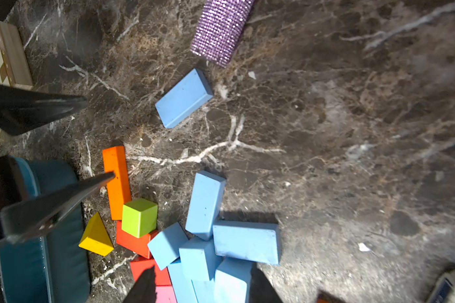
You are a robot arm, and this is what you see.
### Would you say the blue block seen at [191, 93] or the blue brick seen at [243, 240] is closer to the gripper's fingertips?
blue brick

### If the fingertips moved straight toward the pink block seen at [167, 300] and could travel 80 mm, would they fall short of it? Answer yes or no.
Yes.

